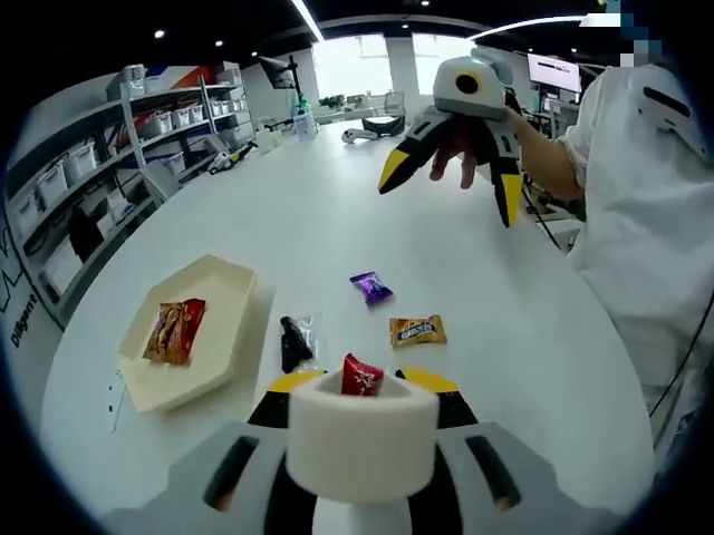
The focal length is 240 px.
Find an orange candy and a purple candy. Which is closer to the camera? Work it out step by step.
Orange candy: at (417, 330), depth ≈ 17.6 cm
Purple candy: at (372, 288), depth ≈ 21.8 cm
Compare the depths: 17.6 < 21.8
Closer to the camera: orange candy
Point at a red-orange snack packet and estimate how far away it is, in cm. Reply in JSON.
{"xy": [173, 330], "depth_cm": 18.7}
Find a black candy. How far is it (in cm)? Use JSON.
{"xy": [295, 341], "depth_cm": 18.3}
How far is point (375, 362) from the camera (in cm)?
17.0
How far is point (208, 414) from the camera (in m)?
0.139
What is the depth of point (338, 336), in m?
0.192
